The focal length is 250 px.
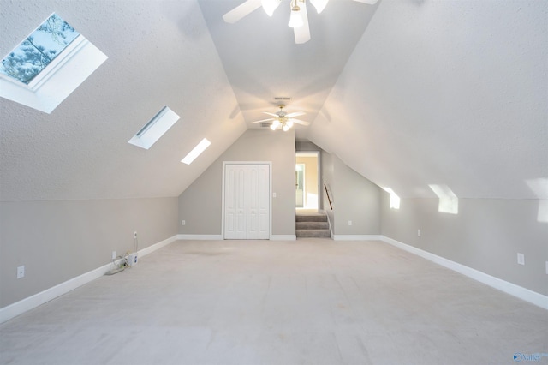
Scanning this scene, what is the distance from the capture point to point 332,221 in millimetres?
6848

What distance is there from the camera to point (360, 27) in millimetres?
2568

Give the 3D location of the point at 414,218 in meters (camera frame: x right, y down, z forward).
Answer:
(2.88, 0.74, 5.11)

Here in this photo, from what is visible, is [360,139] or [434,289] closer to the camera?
[434,289]

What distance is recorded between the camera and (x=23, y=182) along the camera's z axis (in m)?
2.41

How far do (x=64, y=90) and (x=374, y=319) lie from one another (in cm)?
342

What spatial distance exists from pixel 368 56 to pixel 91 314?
13.3ft

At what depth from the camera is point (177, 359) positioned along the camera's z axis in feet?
5.95

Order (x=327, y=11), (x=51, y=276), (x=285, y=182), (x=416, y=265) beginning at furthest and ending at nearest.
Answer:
(x=285, y=182)
(x=416, y=265)
(x=51, y=276)
(x=327, y=11)

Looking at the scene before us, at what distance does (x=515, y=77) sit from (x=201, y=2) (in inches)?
104

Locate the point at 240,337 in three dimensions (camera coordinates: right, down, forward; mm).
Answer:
(-284, 1298, 2100)

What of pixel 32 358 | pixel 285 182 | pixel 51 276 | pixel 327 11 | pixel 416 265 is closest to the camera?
pixel 32 358

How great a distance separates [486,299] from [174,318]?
3429mm

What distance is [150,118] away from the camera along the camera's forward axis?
121 inches

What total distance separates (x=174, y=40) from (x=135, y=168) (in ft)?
6.92

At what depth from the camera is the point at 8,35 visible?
1500 mm

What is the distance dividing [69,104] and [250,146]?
15.4ft

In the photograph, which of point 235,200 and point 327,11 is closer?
point 327,11

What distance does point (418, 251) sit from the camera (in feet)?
16.1

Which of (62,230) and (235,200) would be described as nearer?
(62,230)

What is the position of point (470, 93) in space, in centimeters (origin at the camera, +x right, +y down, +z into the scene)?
(180, -81, 229)

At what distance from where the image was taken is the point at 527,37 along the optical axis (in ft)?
5.44

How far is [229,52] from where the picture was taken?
3.06m
